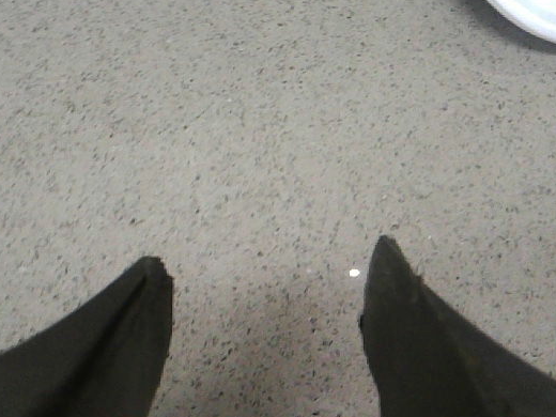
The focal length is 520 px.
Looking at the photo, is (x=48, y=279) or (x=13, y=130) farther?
(x=13, y=130)

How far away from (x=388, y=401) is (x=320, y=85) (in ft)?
0.755

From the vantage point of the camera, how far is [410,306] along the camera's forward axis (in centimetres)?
10.1

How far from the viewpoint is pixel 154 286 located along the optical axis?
10.6 centimetres

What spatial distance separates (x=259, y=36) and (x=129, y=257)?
155mm

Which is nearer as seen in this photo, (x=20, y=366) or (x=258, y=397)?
(x=20, y=366)

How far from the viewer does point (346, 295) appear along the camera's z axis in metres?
0.262

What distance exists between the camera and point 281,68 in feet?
1.025

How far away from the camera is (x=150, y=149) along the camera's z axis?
0.289 m

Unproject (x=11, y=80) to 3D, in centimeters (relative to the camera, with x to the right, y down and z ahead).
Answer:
(-15.5, -7.4, 30.3)

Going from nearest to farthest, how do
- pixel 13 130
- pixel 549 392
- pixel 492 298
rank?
pixel 549 392, pixel 492 298, pixel 13 130

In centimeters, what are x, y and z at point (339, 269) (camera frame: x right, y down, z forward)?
(3.1, 3.1, 26.7)

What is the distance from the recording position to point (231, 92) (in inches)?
12.00

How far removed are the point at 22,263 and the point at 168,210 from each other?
7.4cm

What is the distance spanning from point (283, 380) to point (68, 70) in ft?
0.697

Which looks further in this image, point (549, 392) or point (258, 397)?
point (258, 397)

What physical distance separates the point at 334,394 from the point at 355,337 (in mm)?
27

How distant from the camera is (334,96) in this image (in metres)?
0.306

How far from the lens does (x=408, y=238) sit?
27.5cm

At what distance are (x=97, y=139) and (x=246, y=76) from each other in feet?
0.304

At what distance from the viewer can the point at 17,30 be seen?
316 mm

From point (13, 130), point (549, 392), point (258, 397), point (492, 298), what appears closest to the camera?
point (549, 392)

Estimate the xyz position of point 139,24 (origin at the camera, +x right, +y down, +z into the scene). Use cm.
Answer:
(-8.6, -11.5, 32.2)
